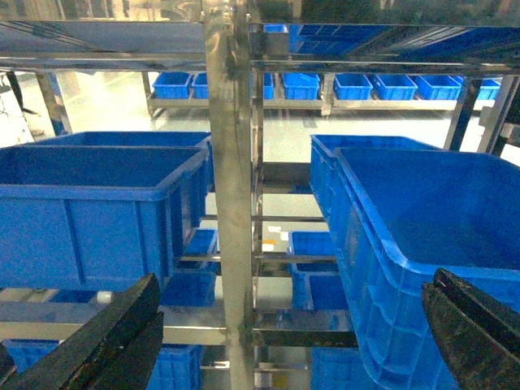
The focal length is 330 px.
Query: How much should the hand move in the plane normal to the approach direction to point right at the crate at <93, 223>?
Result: Shift 0.255m to the left and 0.193m down.
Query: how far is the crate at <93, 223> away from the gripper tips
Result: I'd put it at 0.447m.
